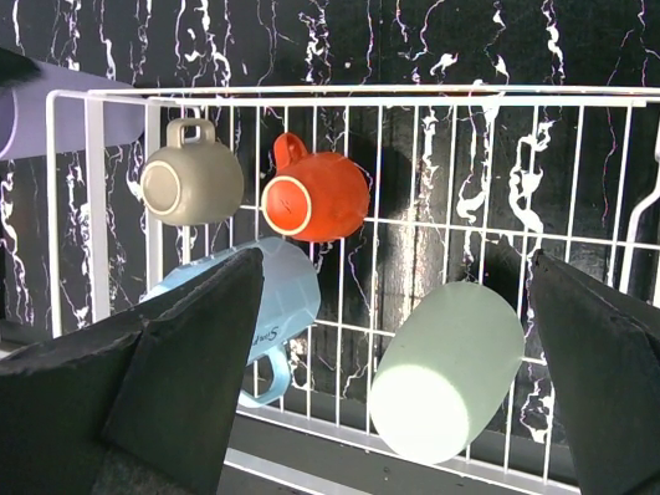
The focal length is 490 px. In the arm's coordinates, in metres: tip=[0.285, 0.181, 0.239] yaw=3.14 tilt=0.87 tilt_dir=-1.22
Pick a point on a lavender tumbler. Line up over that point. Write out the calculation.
Lavender tumbler: at (22, 102)
Spot straight below the gripper: (515, 207)
Gap right in the image ≈ -0.338 m
Gap up in the image ≈ 0.081 m
Image right, in the arm's axes = (cos(yaw), sin(yaw)) = (cos(3.14), sin(3.14)) = (-1.000, 0.002)
Image up, in the arm's axes = (-sin(yaw), cos(yaw)) = (-0.002, -1.000)
Move = gap right × image right + gap up × image up = -0.338 × (-1.000, 0.002) + 0.081 × (-0.002, -1.000) = (0.338, -0.082) m
Target = tip + move = (0.285, 0.181) + (0.338, -0.082) = (0.623, 0.099) m
Length of the move = √(0.338² + (-0.082)²) = 0.348 m
Lined up before the move (within 0.02 m)? 0.348 ≥ 0.02, so no
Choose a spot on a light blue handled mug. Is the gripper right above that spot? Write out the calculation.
Light blue handled mug: at (290, 292)
Spot straight below the gripper: (515, 207)
Gap right in the image ≈ -0.141 m
Gap up in the image ≈ -0.056 m
Image right, in the arm's axes = (cos(yaw), sin(yaw)) = (cos(3.14), sin(3.14)) = (-1.000, 0.002)
Image up, in the arm's axes = (-sin(yaw), cos(yaw)) = (-0.002, -1.000)
Move = gap right × image right + gap up × image up = -0.141 × (-1.000, 0.002) + (-0.056) × (-0.002, -1.000) = (0.141, 0.056) m
Target = tip + move = (0.285, 0.181) + (0.141, 0.056) = (0.426, 0.237) m
Length of the move = √(0.141² + 0.056²) = 0.152 m
Lined up (within 0.02 m)? 0.152 ≥ 0.02, so no
